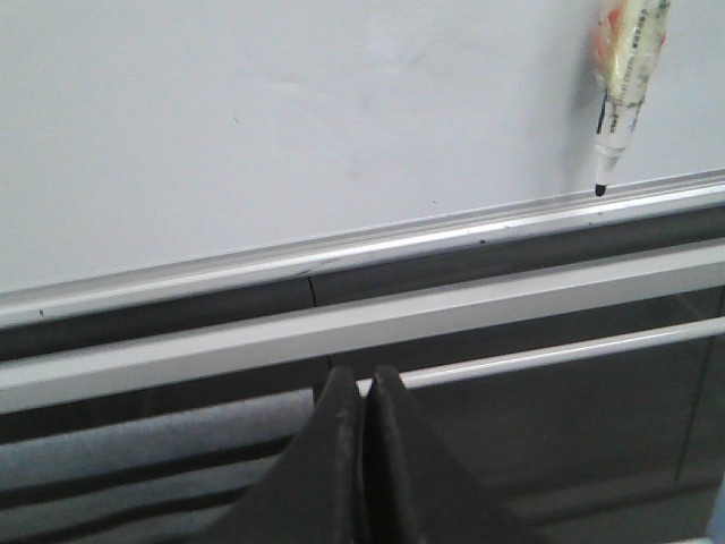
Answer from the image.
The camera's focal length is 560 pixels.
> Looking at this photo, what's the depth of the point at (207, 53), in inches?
8.9 in
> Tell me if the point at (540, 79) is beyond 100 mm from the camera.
Yes
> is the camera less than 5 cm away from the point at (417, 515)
No
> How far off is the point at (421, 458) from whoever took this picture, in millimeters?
79 mm
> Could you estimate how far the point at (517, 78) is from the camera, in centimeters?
24.5 cm
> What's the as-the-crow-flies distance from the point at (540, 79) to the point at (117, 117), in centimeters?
18.2 cm
